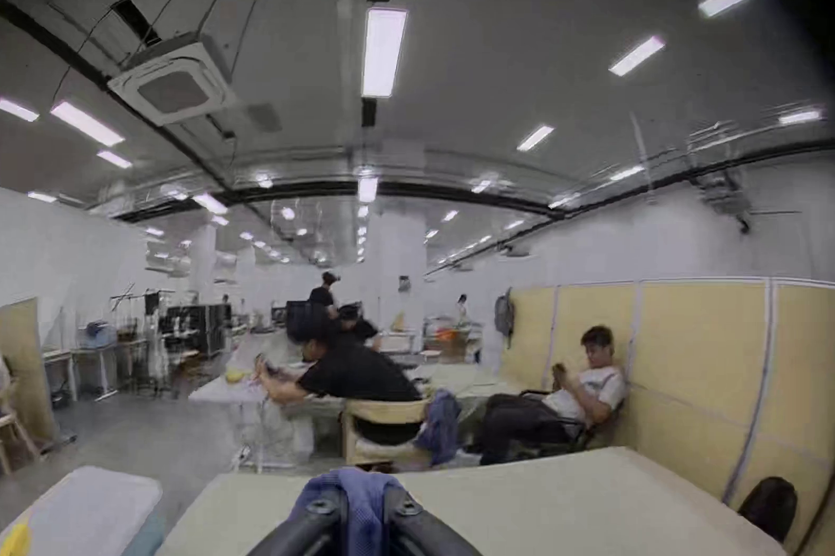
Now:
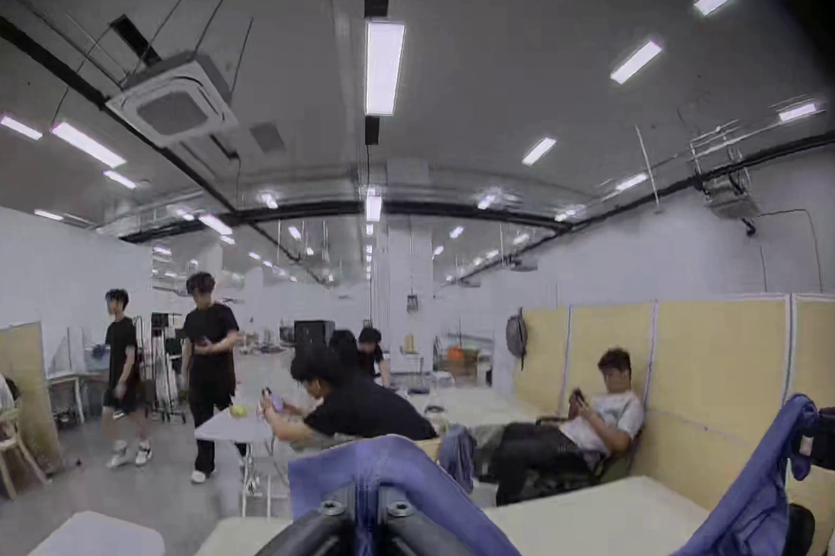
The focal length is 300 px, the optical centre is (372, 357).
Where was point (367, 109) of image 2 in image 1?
[365, 92]
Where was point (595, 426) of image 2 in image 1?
[577, 396]
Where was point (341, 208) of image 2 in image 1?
[335, 189]
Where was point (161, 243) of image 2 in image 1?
[155, 223]
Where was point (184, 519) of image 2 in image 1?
[177, 487]
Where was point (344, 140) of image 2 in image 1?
[340, 121]
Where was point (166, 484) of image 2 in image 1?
[158, 457]
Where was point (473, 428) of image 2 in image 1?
[459, 397]
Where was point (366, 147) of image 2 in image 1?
[362, 129]
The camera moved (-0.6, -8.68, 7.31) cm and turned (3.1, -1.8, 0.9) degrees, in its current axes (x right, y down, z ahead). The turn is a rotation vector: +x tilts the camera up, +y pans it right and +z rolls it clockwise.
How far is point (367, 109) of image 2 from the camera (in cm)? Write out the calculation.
In image 1: (365, 92)
Lens distortion: too large to triangulate
Depth by eye ~ 230.4 cm
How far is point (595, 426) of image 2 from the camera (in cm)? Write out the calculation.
In image 1: (577, 396)
Lens distortion: too large to triangulate
Depth by eye ~ 139.4 cm
